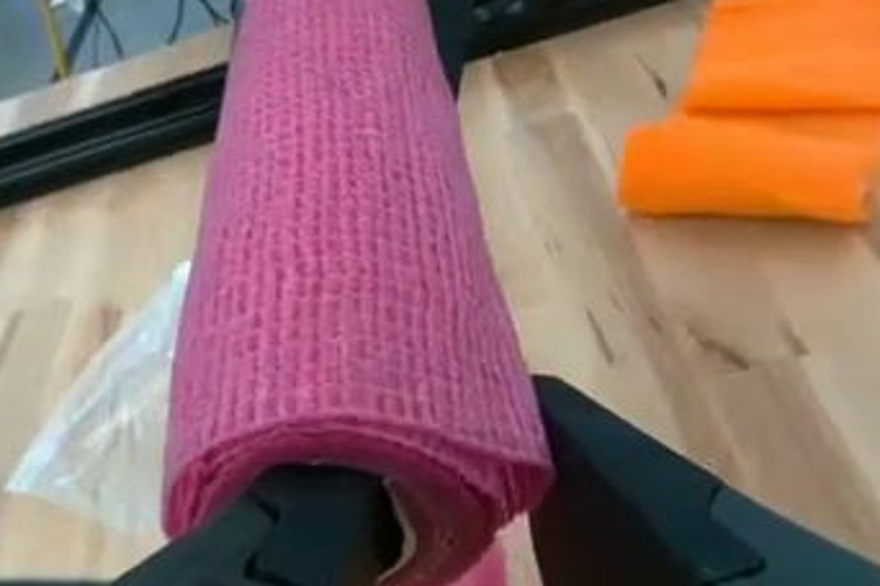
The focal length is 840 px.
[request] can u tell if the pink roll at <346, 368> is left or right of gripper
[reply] From the hand's current position, the pink roll at <346, 368> is to the left.
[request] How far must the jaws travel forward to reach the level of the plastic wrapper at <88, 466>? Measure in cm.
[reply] The axial distance from the jaws to the plastic wrapper at <88, 466> is 24.4 cm.
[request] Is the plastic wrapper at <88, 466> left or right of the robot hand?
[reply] In the photo, the plastic wrapper at <88, 466> is found to the left of the gripper.
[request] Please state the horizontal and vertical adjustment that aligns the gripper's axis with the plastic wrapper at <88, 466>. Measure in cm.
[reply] The in-plane displacement from the gripper axis to the plastic wrapper at <88, 466> amounts to 15.2 cm to the left and 16.4 cm down.
